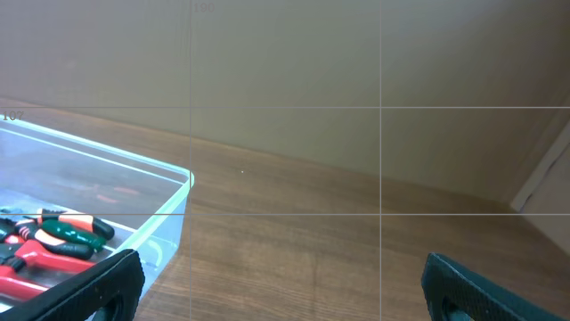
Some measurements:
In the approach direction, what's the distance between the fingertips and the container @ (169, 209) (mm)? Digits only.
136

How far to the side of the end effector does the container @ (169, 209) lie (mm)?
98 left

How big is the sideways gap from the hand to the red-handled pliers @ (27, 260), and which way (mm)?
239 left

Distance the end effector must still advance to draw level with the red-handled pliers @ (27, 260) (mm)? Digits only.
130

